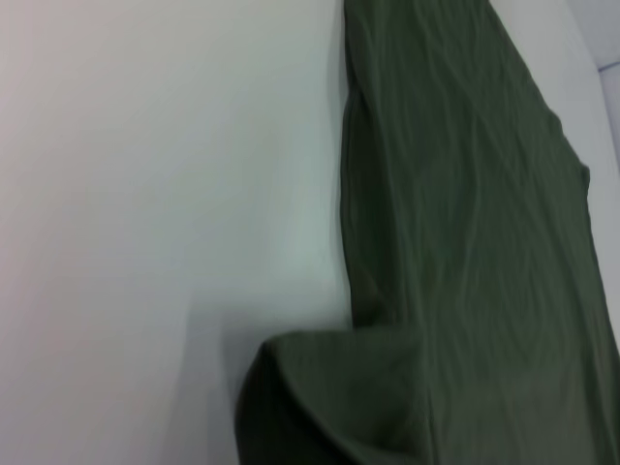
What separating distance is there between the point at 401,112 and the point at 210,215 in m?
0.172

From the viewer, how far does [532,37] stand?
2.263 feet

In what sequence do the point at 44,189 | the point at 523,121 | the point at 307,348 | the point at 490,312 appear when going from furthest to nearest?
1. the point at 523,121
2. the point at 490,312
3. the point at 307,348
4. the point at 44,189

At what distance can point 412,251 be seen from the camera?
0.952 feet

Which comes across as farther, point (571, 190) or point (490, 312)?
point (571, 190)

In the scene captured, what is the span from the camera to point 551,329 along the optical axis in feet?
1.515

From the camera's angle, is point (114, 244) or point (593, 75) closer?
point (114, 244)

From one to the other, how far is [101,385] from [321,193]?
13.0 centimetres

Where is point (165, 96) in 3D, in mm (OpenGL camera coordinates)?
(-44, 44, -187)

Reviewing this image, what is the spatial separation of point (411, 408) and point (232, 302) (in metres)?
0.097

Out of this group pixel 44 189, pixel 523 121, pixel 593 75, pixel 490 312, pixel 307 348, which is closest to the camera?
pixel 44 189

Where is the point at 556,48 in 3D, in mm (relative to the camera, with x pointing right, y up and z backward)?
(343, 255, -810)

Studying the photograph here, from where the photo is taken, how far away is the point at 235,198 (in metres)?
0.203

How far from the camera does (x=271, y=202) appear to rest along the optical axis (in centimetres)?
22.0

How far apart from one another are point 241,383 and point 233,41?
12.7cm

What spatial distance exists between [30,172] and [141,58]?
0.191ft

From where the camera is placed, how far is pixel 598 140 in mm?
926

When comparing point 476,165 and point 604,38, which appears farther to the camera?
point 604,38

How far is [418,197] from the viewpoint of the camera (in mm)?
316

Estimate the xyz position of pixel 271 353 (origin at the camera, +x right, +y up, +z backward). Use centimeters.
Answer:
(-1.1, -3.8, -19.4)

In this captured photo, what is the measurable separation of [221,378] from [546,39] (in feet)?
2.444

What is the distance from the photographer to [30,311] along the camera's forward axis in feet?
0.444

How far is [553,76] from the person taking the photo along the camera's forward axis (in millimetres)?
745
